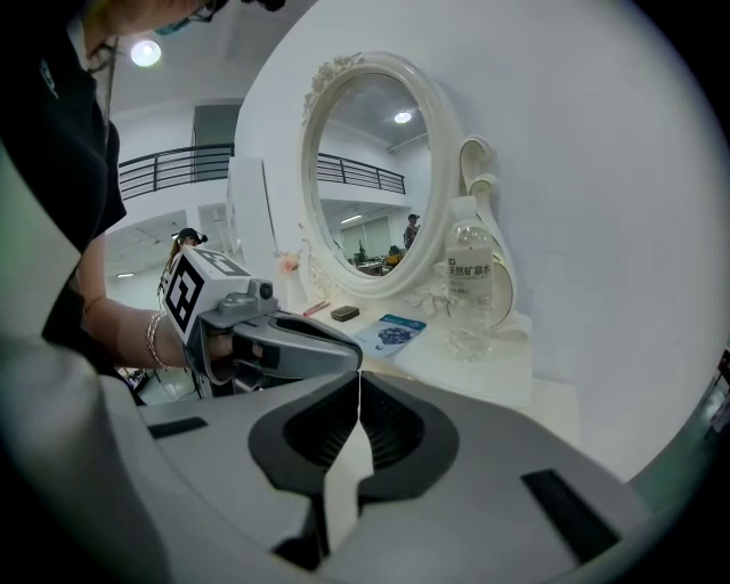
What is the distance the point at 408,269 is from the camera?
13.30 inches

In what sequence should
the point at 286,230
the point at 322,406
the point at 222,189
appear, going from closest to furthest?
1. the point at 322,406
2. the point at 286,230
3. the point at 222,189

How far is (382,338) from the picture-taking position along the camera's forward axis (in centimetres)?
33.6

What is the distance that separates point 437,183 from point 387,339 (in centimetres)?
29.5

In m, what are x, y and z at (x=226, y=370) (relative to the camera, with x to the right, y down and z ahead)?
(-0.124, 0.075, 0.121)

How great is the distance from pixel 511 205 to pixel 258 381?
1.395ft

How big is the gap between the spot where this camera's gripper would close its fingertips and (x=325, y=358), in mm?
28

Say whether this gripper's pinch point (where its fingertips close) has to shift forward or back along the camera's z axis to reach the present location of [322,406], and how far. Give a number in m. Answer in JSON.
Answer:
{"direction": "back", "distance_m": 0.039}

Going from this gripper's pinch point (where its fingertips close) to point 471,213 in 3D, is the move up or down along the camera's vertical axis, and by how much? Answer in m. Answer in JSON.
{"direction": "up", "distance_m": 0.148}

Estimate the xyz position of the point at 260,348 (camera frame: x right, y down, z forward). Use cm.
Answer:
(-8.1, 4.8, 11.8)

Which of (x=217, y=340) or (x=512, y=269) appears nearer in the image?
(x=217, y=340)

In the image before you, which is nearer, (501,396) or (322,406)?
(322,406)

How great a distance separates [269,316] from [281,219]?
3.555ft

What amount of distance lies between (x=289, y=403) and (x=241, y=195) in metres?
1.49

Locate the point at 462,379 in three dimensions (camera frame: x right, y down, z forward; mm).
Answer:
(134, 126, 200)

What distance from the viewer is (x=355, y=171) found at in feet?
8.92

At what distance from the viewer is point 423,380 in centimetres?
22.3

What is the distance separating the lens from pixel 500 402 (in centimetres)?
14.9

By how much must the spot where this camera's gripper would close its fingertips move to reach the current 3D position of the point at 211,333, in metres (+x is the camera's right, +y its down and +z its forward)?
(-0.115, -0.016, 0.002)

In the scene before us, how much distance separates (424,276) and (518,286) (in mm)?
173

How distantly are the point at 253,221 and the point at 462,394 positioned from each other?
146.6cm

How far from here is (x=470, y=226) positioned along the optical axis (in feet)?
0.64

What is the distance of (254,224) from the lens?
3.670ft

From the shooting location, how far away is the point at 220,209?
8.760 feet

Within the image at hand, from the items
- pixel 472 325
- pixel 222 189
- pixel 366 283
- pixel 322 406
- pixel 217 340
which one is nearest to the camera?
pixel 322 406

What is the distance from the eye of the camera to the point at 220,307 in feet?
0.39

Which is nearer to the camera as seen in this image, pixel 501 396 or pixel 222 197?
pixel 501 396
